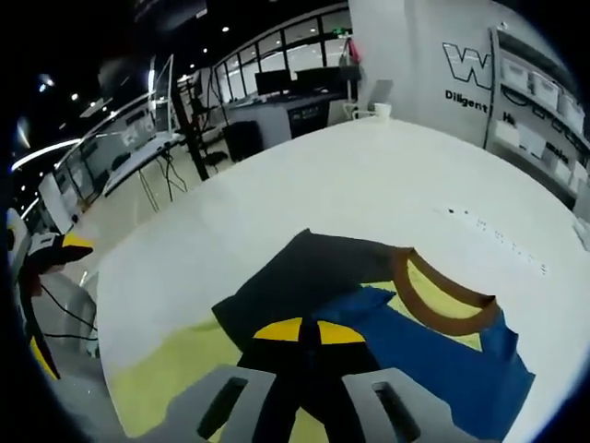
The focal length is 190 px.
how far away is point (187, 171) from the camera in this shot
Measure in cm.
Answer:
254.6 cm
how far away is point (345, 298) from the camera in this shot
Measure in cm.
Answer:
17.5 cm
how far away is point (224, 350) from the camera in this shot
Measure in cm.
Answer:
14.4 cm
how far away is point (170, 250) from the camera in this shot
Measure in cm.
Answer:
26.4 cm
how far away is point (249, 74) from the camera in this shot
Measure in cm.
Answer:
380.4 cm
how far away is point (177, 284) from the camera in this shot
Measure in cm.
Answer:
21.5 cm
